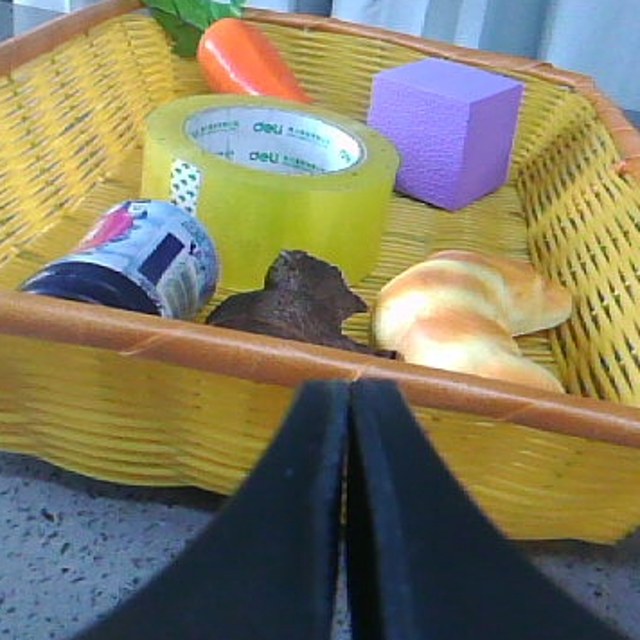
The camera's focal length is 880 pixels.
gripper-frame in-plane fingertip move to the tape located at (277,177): left 3 cm, then down 3 cm
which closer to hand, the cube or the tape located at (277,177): the tape
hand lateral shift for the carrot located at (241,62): left 6 cm
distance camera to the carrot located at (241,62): 49 cm
